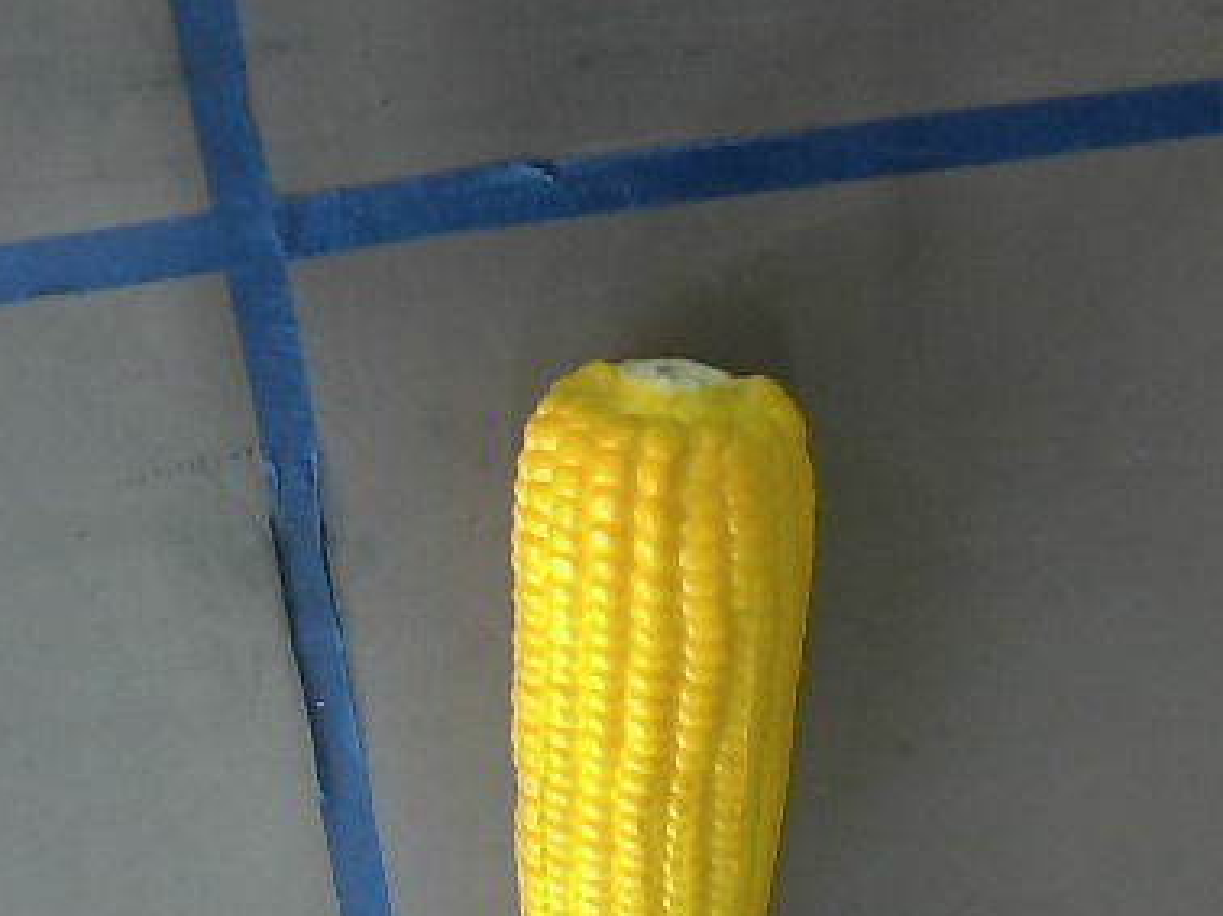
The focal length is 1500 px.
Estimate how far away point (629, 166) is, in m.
0.257
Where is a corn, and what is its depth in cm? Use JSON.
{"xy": [664, 470], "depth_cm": 23.5}
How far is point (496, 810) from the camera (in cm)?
30.4
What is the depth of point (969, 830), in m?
0.320
